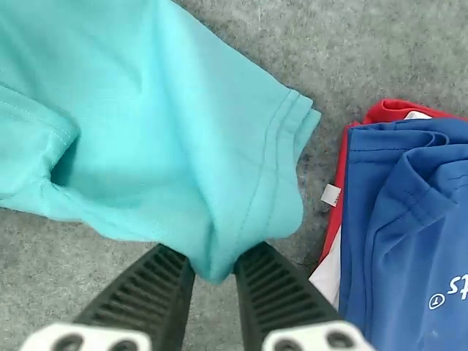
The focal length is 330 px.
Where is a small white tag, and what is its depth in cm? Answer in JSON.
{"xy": [330, 195], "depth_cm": 25.3}
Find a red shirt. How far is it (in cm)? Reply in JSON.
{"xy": [387, 109], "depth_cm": 22.0}
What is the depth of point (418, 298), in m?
0.200
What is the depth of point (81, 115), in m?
0.205
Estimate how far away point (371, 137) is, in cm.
18.7
